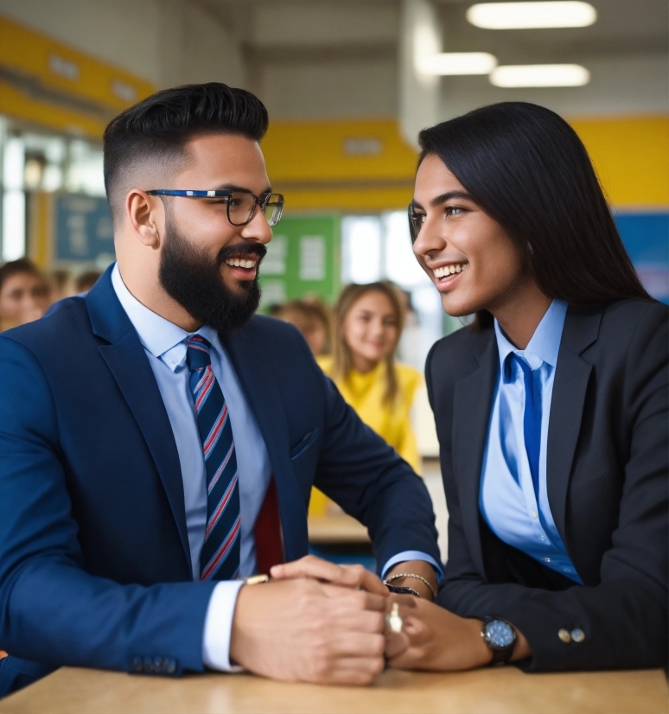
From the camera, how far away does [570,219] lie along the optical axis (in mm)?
1627

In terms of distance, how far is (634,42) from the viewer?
34.8 ft

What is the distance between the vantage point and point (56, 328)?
1.68 meters

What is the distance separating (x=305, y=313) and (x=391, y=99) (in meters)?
6.12

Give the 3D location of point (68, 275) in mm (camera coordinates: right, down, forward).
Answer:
(-1915, -588, 6617)

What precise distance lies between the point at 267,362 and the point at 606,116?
30.9ft

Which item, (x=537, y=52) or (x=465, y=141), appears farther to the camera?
(x=537, y=52)

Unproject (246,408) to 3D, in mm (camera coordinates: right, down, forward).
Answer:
(-184, 108, 1927)

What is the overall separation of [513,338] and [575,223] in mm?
264

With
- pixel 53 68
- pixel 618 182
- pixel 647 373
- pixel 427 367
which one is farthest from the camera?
pixel 618 182

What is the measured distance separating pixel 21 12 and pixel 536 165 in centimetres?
597

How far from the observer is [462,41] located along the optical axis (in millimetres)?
10484

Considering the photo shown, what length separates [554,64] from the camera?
1063 centimetres

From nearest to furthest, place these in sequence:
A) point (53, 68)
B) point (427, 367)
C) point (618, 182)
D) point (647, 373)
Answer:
point (647, 373)
point (427, 367)
point (53, 68)
point (618, 182)

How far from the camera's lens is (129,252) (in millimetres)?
1928

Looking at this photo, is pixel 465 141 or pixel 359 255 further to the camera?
pixel 359 255

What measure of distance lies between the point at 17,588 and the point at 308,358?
0.96 meters

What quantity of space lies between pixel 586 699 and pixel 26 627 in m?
0.79

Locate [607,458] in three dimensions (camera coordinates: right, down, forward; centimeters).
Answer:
(45, 17, 152)

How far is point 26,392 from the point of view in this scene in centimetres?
155

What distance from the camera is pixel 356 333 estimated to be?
4.67 m

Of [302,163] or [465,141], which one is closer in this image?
[465,141]

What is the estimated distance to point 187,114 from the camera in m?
1.88
